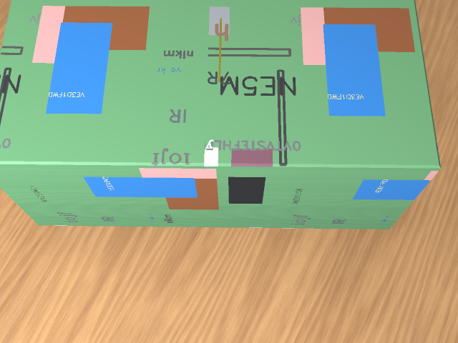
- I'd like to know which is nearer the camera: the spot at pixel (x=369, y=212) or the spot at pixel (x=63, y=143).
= spot at pixel (x=63, y=143)
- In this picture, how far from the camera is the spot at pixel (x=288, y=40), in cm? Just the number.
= 20.7
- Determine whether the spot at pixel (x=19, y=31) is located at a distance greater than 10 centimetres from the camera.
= yes
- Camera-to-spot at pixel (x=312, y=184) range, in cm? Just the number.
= 20.1
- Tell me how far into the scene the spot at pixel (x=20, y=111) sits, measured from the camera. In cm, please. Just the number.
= 19.6
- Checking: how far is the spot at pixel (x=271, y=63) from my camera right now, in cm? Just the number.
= 20.3
